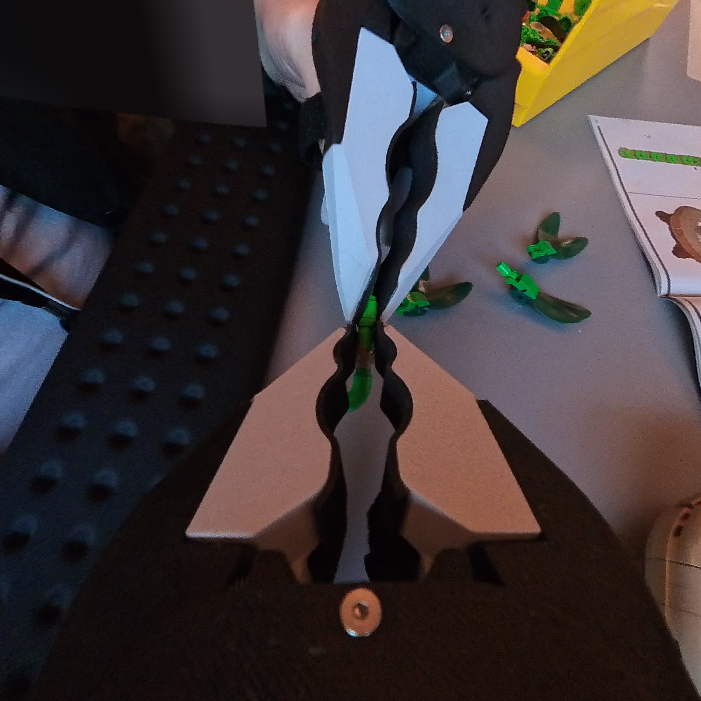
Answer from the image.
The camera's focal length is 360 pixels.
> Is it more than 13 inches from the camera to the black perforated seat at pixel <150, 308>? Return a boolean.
false
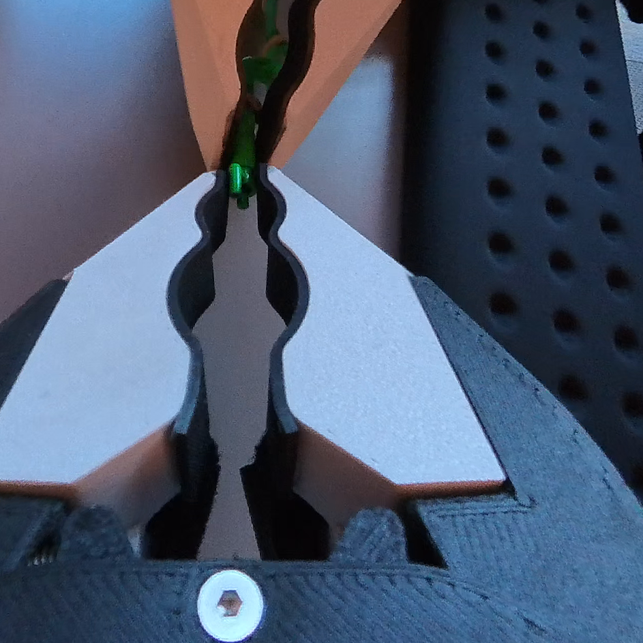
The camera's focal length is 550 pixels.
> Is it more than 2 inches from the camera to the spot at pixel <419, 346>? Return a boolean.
true
